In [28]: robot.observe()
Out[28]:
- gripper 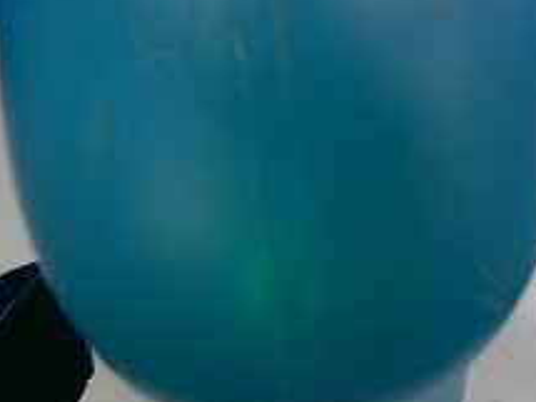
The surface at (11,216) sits 25.9 centimeters from the camera.
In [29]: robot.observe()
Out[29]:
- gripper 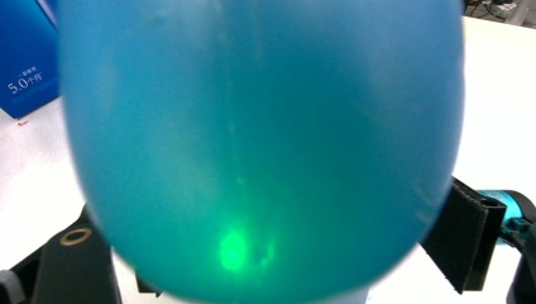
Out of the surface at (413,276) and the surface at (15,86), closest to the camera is the surface at (413,276).
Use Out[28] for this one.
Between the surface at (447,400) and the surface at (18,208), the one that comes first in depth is the surface at (447,400).
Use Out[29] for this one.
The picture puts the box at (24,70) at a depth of 29.3 centimeters.
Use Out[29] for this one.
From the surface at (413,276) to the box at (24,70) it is 40.2 centimeters.
